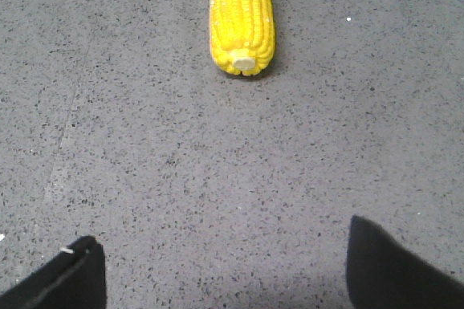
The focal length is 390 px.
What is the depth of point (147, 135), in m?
0.297
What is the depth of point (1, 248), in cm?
25.4
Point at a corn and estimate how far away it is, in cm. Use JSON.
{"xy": [241, 18], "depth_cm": 29.6}
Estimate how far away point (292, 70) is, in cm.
32.7
